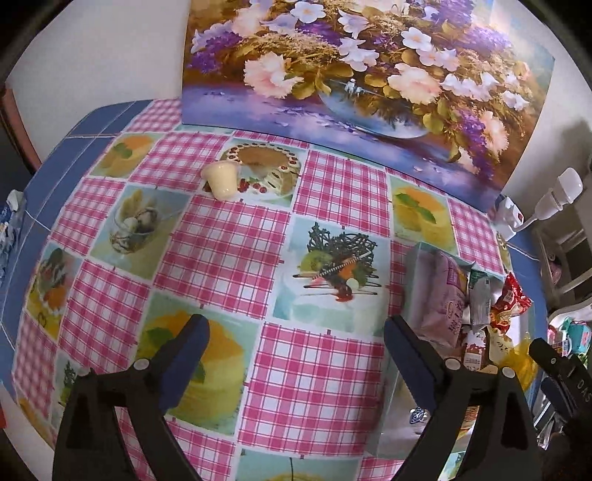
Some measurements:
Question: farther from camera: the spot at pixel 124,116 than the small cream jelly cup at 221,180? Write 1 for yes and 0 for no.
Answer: 1

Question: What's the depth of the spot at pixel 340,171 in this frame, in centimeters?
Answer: Roughly 29.7 cm from the viewpoint.

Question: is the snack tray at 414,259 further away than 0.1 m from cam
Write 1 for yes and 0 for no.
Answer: 1

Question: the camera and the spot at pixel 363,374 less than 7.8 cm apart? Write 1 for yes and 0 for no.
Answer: 0

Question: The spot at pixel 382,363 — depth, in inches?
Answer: About 7.6 in from the camera.

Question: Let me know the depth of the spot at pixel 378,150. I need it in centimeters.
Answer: I'd estimate 30.0 cm.

